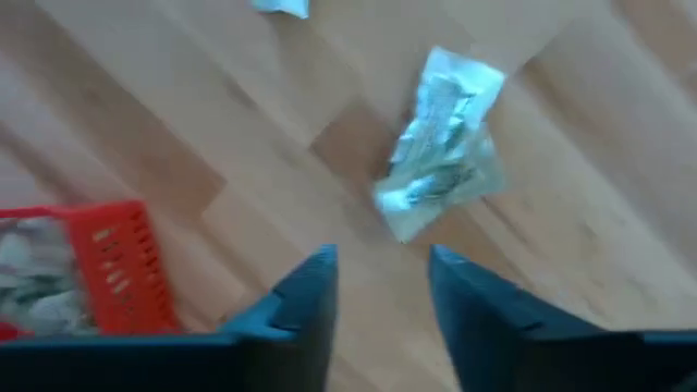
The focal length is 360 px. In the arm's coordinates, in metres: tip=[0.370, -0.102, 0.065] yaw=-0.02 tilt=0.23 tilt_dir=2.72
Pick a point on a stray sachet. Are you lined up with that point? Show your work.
Stray sachet: at (447, 170)
Spot straight below the gripper: (404, 198)
Offset right in the picture ≈ 0.020 m
Offset up in the picture ≈ 0.014 m
Picture right, in the arm's axes = (cos(yaw), sin(yaw)) = (cos(-0.02), sin(-0.02)) = (1.000, -0.020)
Picture up, in the arm's axes = (-sin(yaw), cos(yaw)) = (0.020, 1.000)
Move = offset right × picture right + offset up × picture up = 0.020 × (1.000, -0.020) + 0.014 × (0.020, 1.000) = (0.020, 0.014) m
Target = tip + move = (0.370, -0.102) + (0.020, 0.014) = (0.390, -0.088) m
Distance to move = √(0.020² + 0.014²) = 0.024 m
Lined up (within 0.02 m)? 0.024 ≥ 0.02, so no
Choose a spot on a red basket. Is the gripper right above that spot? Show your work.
Red basket: at (110, 233)
Spot straight below the gripper: (404, 198)
Offset right in the picture ≈ -0.138 m
Offset up in the picture ≈ -0.015 m
Picture right, in the arm's axes = (cos(yaw), sin(yaw)) = (cos(-0.02), sin(-0.02)) = (1.000, -0.020)
Picture up, in the arm's axes = (-sin(yaw), cos(yaw)) = (0.020, 1.000)
Move = offset right × picture right + offset up × picture up = -0.138 × (1.000, -0.020) + (-0.015) × (0.020, 1.000) = (-0.138, -0.012) m
Target = tip + move = (0.370, -0.102) + (-0.138, -0.012) = (0.232, -0.114) m
Distance to move = √((-0.138)² + (-0.012)²) = 0.139 m
Lined up (within 0.02 m)? 0.139 ≥ 0.02, so no
